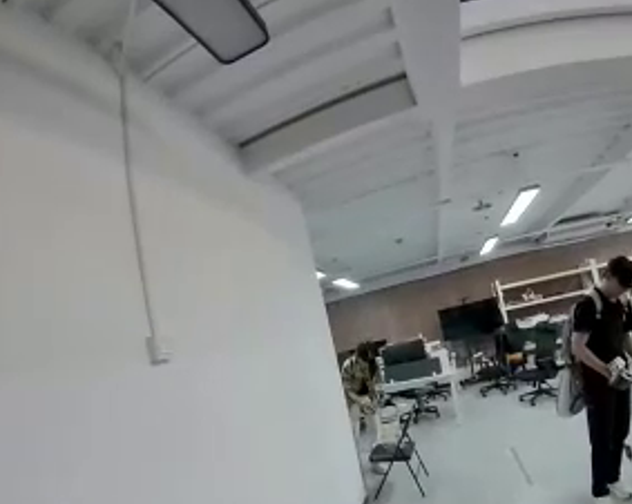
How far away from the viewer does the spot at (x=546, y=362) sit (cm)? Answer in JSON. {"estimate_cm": 424}
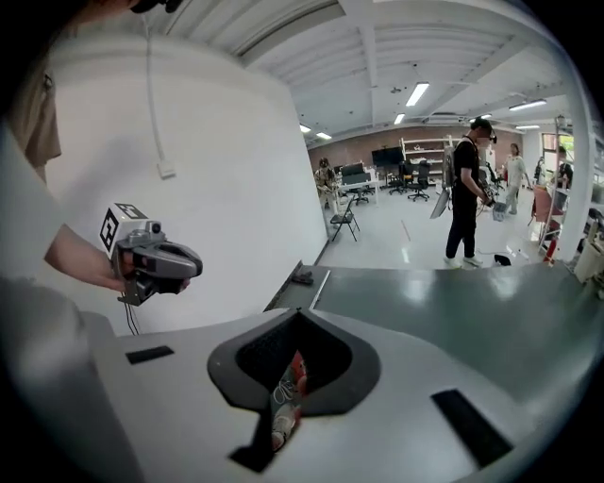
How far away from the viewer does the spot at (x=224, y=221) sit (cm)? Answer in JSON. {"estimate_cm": 92}
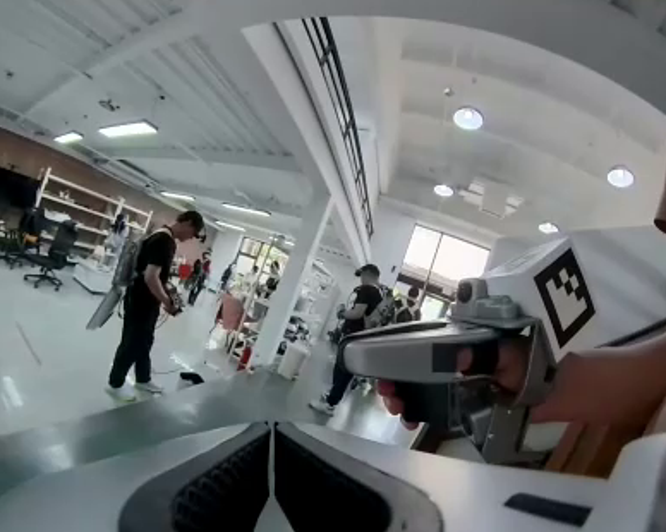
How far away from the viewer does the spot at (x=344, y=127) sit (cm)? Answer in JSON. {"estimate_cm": 375}
